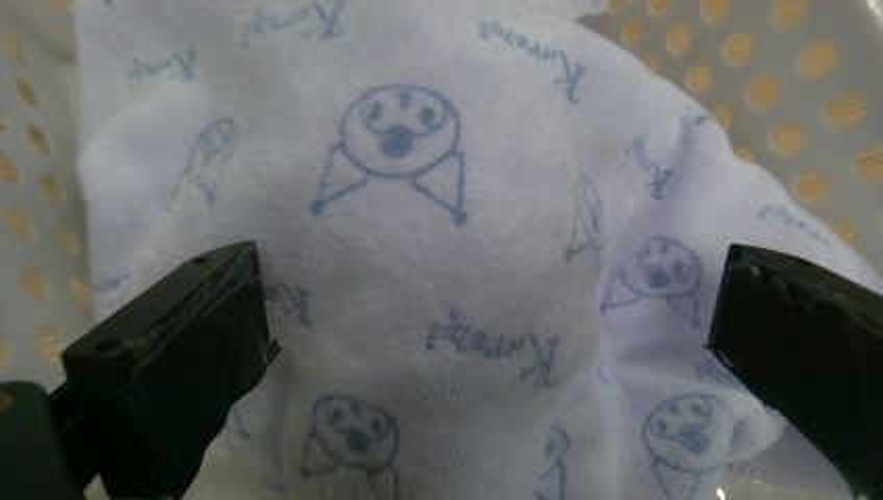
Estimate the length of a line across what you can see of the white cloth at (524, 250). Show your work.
Physical size ≈ 18.5 cm
Opposite edges: (90, 250), (854, 250)
Size in the image = 854 − 90 = 764 px
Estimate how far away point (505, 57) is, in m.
0.090
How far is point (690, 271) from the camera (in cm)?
10.0
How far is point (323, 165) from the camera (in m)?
0.085
